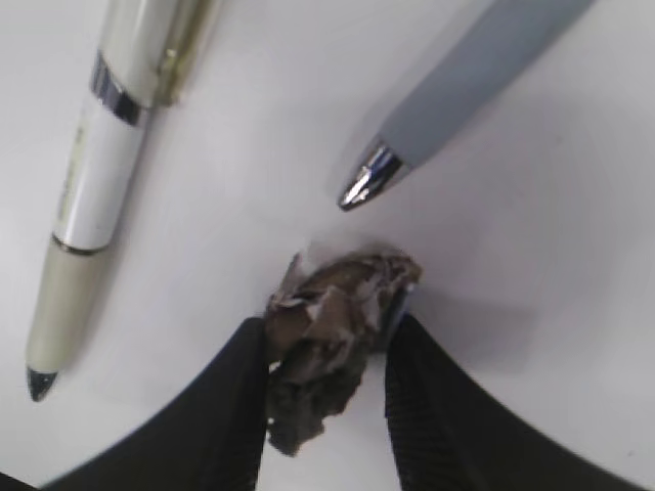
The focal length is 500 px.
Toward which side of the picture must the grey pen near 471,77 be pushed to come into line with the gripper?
left
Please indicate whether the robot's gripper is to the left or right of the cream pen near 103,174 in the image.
right
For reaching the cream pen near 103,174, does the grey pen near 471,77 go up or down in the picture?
down
